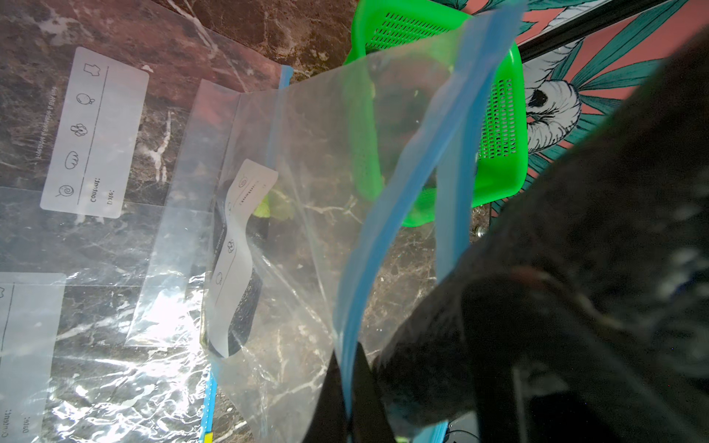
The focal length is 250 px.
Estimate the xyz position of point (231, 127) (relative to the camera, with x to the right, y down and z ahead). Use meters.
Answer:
(-0.136, -0.095, 0.289)

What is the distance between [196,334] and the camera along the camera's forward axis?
27.4cm

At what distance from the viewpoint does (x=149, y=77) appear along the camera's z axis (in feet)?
0.818

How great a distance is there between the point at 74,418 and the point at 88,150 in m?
0.229

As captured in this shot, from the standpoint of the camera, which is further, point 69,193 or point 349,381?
point 69,193

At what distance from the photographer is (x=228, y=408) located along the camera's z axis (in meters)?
0.292

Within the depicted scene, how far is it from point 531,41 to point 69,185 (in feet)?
2.846

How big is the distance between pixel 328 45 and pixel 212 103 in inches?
7.16

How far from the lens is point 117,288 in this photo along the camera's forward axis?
0.240m

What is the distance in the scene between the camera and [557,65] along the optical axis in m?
0.574

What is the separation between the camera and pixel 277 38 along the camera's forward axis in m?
0.316

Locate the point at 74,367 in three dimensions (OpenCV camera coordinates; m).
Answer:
(-0.248, 0.131, 0.225)

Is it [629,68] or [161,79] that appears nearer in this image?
[161,79]

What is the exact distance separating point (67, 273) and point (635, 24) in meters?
0.925

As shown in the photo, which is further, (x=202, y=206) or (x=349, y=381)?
(x=202, y=206)

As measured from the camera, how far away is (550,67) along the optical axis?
1.924 ft

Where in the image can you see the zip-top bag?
(325, 154)

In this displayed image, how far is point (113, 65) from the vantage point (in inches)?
9.26
